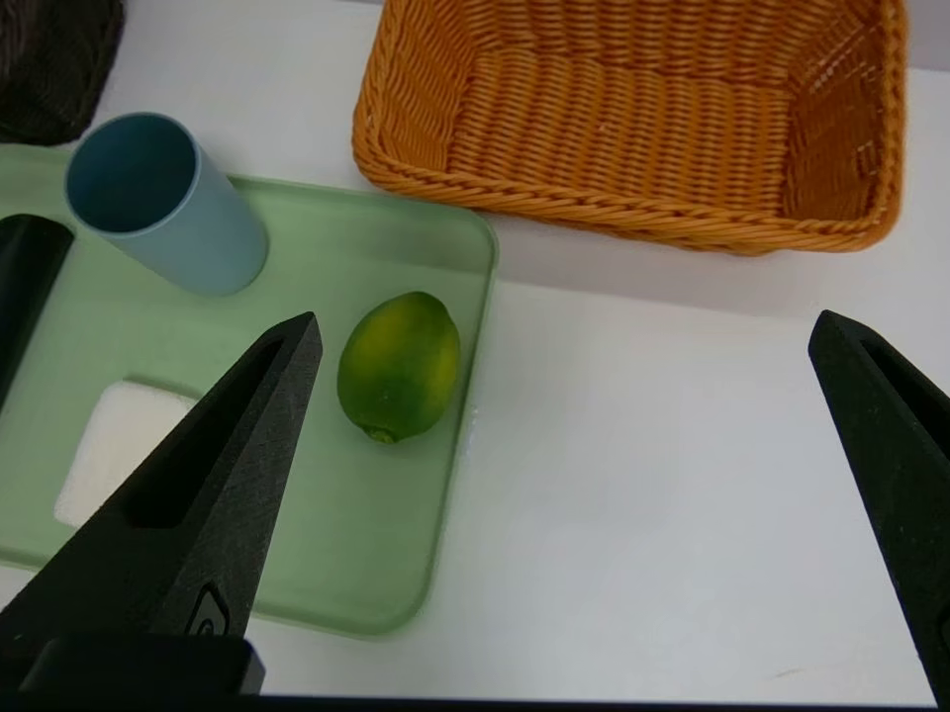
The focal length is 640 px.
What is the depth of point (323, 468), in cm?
38.7
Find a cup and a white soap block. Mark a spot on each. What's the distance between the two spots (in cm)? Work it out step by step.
Cup: at (152, 196), depth ≈ 38.2 cm
White soap block: at (140, 411), depth ≈ 37.2 cm
Offset in the image plane ≈ 12.8 cm
Depth offset = 38.2 - 37.2 = 1.0 cm
Total distance = sqrt(offset in the image plane^2 + depth offset^2) = sqrt(12.8^2 + 1.0^2) = 12.8 cm
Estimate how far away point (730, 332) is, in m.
0.406
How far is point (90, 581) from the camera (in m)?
0.065
